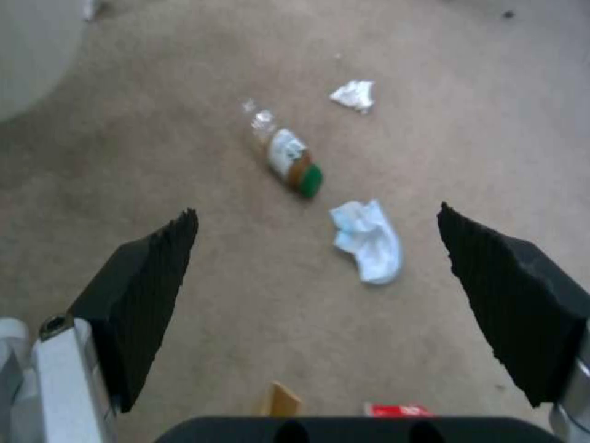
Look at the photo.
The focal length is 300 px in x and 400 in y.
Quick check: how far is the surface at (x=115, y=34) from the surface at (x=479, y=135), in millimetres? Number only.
831
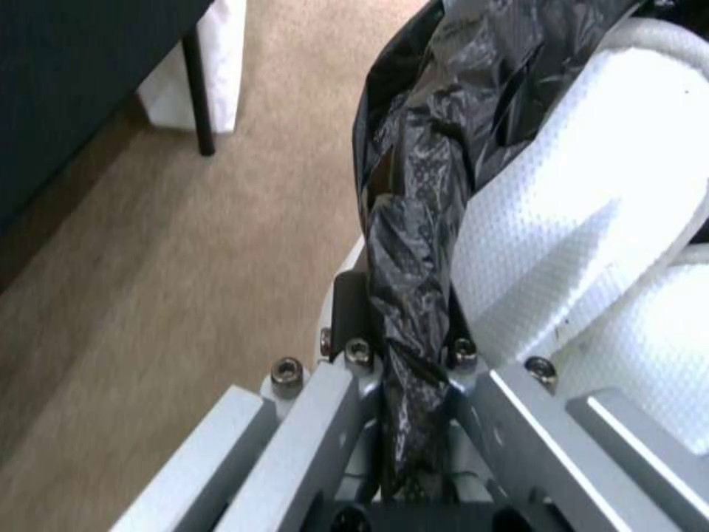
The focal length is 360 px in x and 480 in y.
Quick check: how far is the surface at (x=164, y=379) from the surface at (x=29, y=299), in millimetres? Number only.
189
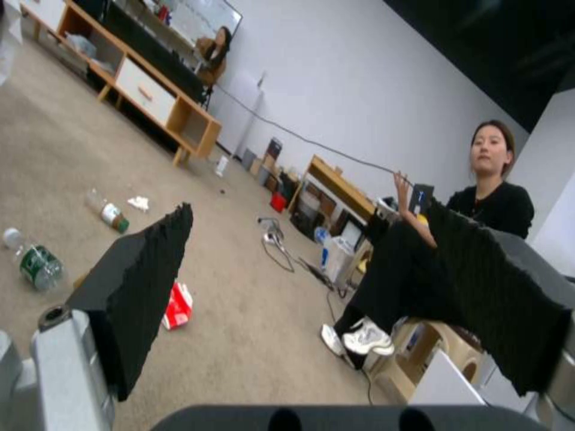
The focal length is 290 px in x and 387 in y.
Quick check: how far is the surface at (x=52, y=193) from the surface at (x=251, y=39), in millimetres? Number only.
4559
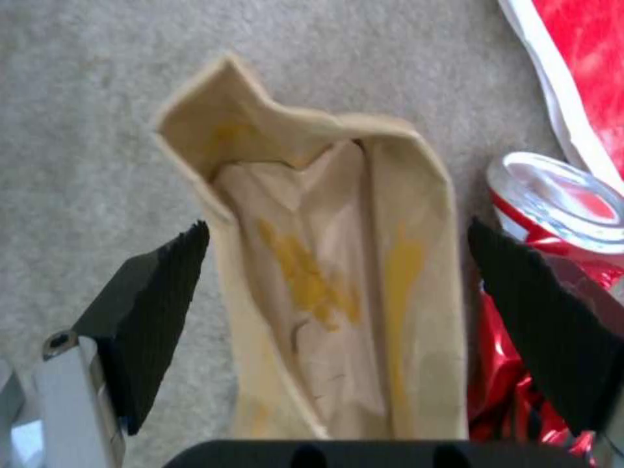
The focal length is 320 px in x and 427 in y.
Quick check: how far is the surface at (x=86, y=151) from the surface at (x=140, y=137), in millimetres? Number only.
28
